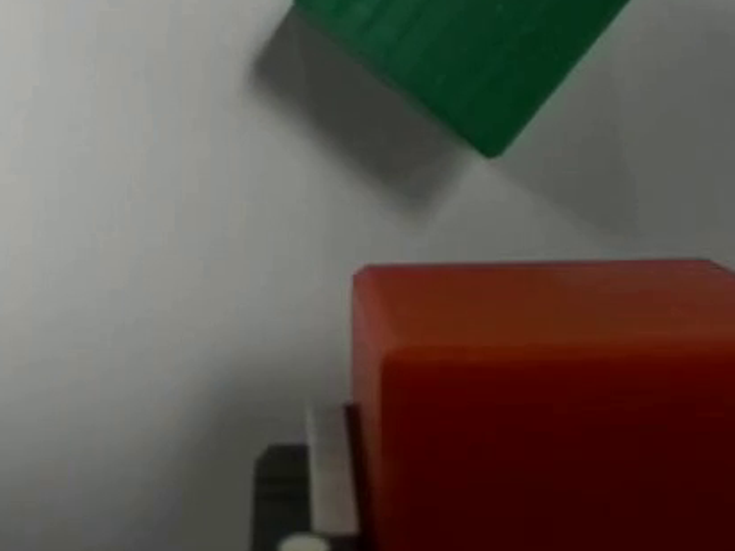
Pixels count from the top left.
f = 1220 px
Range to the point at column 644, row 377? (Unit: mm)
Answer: 128 millimetres
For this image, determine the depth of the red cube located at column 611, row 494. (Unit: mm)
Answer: 131 millimetres
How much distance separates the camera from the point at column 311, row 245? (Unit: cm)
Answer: 27.9 centimetres
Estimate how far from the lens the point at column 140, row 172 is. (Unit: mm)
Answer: 275 millimetres
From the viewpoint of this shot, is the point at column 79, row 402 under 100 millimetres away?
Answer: no
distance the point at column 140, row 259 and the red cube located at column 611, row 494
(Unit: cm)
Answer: 16.9 centimetres
